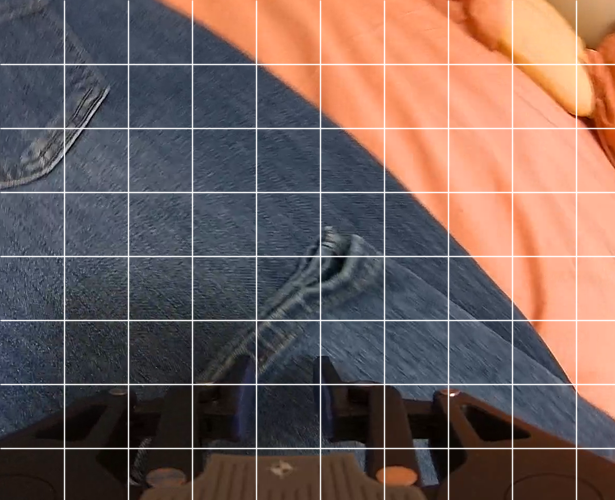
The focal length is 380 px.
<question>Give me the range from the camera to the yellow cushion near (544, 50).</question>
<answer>Around 0.417 meters.</answer>
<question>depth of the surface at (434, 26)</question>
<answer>Around 0.395 meters.</answer>
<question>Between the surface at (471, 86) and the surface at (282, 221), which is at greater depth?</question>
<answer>The surface at (471, 86).</answer>
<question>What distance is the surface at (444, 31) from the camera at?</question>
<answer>Around 0.399 meters.</answer>
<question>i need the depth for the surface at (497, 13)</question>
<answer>Around 0.408 meters.</answer>
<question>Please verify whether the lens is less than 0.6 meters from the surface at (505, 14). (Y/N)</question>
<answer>Y.</answer>
